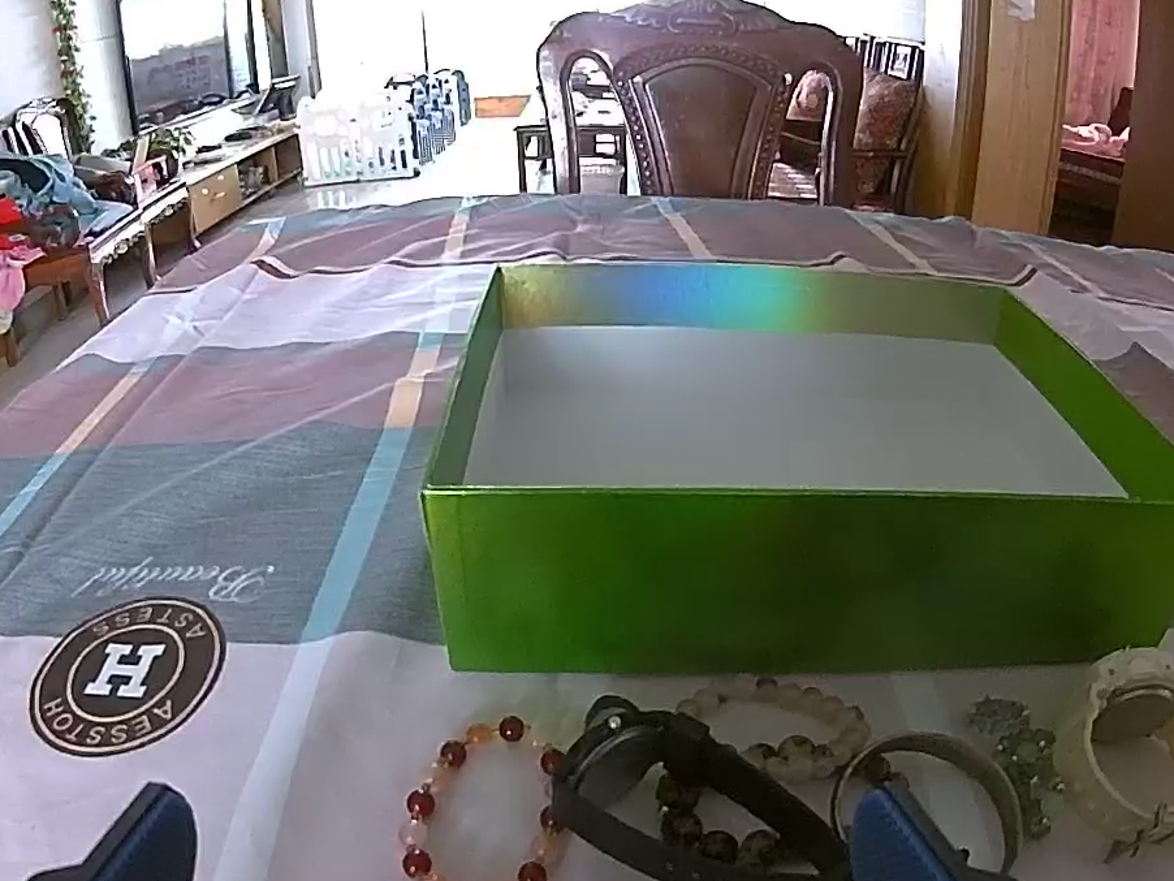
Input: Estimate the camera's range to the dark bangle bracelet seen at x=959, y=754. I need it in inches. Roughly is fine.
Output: 9 inches
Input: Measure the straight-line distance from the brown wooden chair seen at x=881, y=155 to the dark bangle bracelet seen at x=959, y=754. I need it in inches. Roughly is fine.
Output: 105 inches
